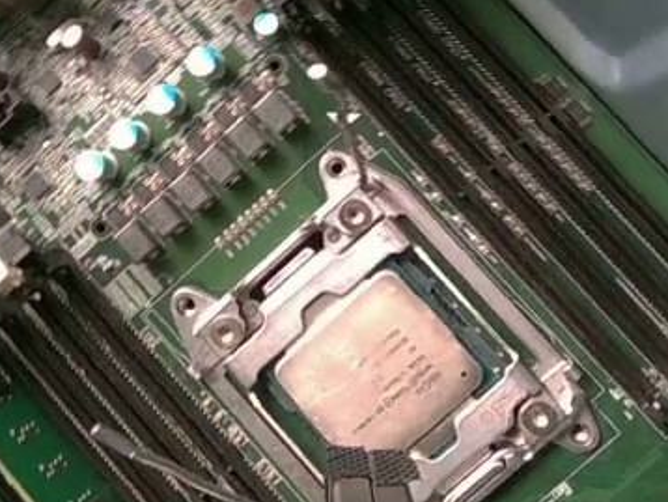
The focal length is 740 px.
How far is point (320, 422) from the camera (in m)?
0.19
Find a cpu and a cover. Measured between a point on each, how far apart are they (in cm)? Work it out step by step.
Cpu: pixel (377, 366), depth: about 19.0 cm
Cover: pixel (258, 318), depth: about 19.8 cm
Gap across the image: about 3.3 cm
Depth gap = 19.8 - 19.0 = 0.8 cm
Straight-line distance = sqrt(gap across the image^2 + depth gap^2) = sqrt(3.3^2 + 0.8^2) = 3.4 cm
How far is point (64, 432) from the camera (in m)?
0.20
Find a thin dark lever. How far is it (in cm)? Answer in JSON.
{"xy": [180, 473], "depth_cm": 19.6}
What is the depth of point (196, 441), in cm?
19.7
